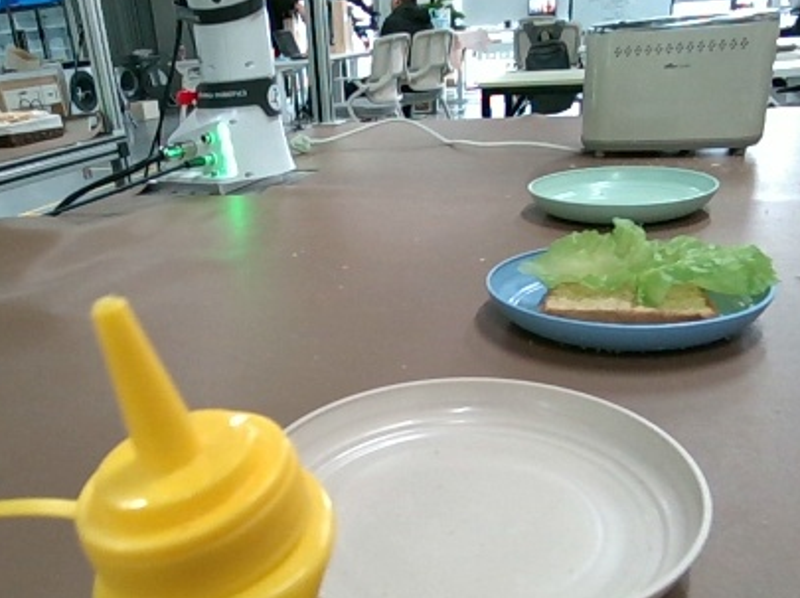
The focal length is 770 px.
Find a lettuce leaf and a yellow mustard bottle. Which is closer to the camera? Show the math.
Lettuce leaf: pixel (613, 261), depth ≈ 55.7 cm
Yellow mustard bottle: pixel (204, 523), depth ≈ 10.6 cm
Comparison: 10.6 < 55.7
Closer to the camera: yellow mustard bottle
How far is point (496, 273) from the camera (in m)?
0.595
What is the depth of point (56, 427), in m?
0.468
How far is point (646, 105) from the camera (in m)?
1.107
